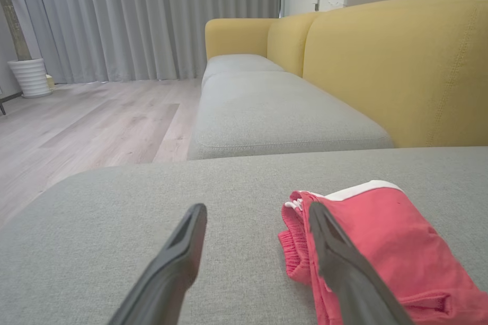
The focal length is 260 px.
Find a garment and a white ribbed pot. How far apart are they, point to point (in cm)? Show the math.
Garment: pixel (450, 308), depth ~ 18.3 cm
White ribbed pot: pixel (28, 70), depth ~ 258.3 cm
Offset in the image plane ~ 281.9 cm
Depth offset = 258.3 - 18.3 = 240.0 cm
Straight-line distance = sqrt(offset in the image plane**2 + depth offset**2) = sqrt(281.9**2 + 240.0**2) = 370.2 cm
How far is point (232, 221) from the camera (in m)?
0.31
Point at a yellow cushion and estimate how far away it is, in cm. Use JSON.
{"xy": [436, 61], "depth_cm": 60.2}
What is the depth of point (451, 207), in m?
0.33
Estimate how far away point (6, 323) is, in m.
0.21
